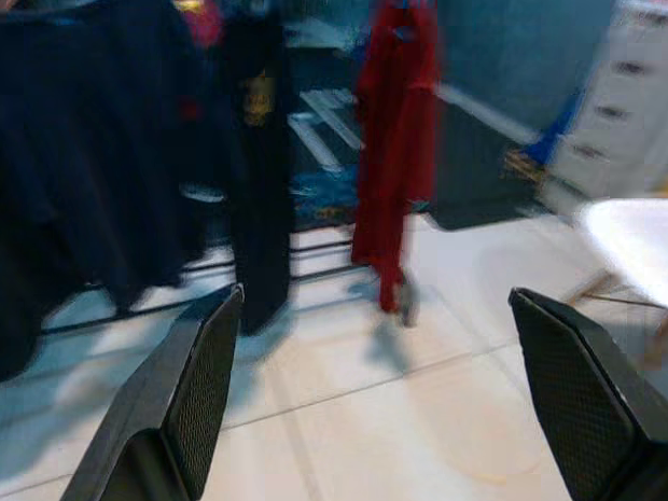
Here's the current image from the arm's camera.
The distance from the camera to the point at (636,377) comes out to 7.6 centimetres.
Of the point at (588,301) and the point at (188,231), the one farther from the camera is the point at (588,301).
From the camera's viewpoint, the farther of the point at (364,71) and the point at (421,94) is the point at (364,71).
